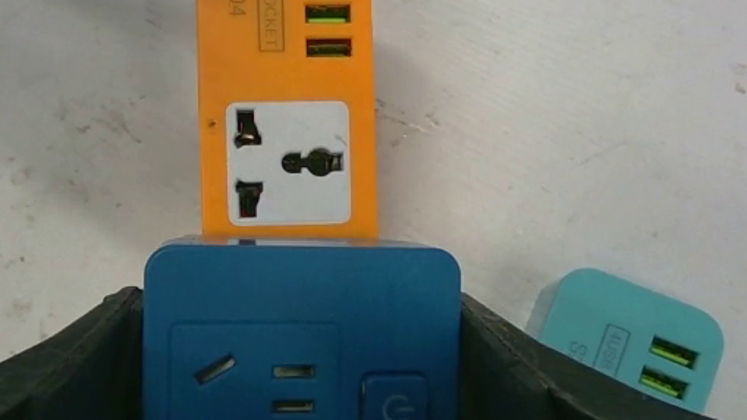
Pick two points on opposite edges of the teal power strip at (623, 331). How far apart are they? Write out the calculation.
True size ≈ 4.9 cm
Edges: (549, 302), (716, 369)
Apparent size = √((716 − 549)² + (369 − 302)²) = 180 px
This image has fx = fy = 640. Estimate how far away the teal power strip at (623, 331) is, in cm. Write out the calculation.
Depth = focal length × true size / apparent size = 640 × 4.9 / 180 = 17.4 cm
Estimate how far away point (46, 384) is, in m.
0.088
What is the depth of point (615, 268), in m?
0.221
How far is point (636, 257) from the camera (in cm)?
22.0
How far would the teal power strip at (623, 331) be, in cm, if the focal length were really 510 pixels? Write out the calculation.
Depth = focal length × true size / apparent size = 510 × 4.9 / 180 = 13.9 cm
